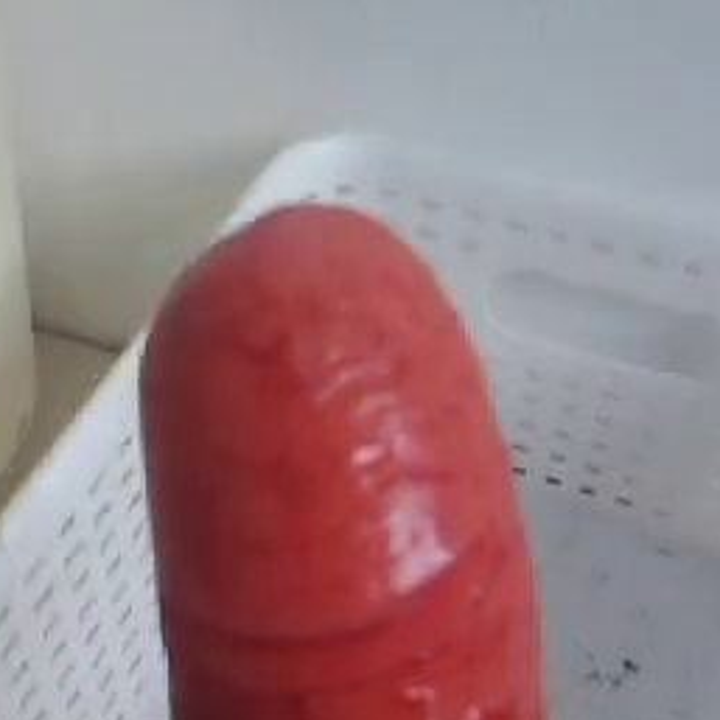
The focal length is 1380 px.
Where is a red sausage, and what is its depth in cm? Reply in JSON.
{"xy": [351, 626], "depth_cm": 8.7}
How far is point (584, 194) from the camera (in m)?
0.28
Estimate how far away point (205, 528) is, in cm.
8.9
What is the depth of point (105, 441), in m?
0.24
